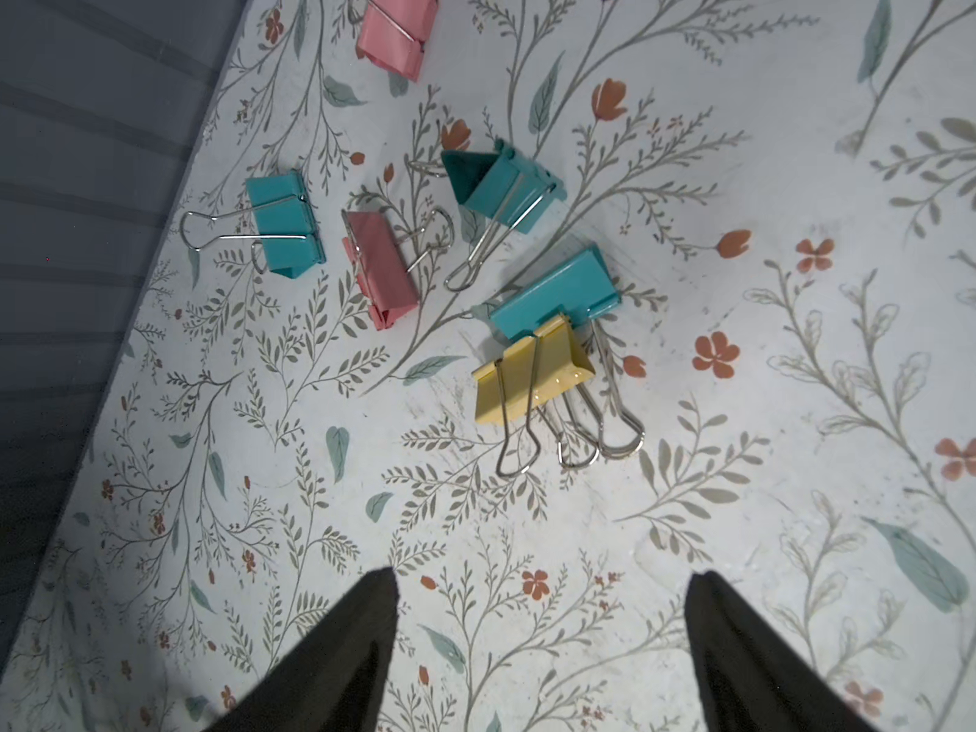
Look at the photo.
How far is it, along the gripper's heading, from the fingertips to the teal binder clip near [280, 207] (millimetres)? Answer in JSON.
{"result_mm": 173}
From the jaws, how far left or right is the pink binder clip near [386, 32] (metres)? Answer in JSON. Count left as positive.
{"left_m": 0.075}
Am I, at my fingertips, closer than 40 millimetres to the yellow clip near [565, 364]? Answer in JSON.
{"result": false}
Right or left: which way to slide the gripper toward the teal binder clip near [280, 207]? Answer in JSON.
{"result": "left"}
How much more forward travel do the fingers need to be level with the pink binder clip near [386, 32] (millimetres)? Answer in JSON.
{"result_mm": 169}
